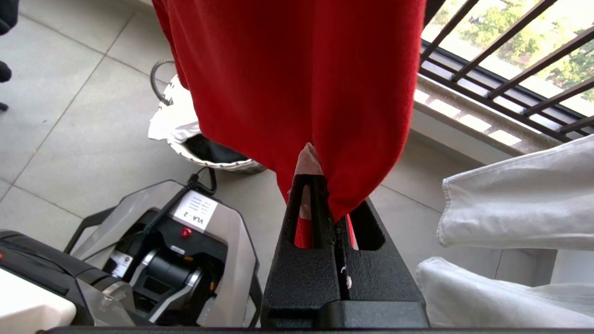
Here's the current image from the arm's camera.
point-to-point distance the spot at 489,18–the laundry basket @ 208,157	83.0 centimeters
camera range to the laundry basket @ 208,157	86.6 centimeters
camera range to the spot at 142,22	125.4 centimeters
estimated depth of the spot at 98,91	118.3 centimeters
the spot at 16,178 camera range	109.4 centimeters
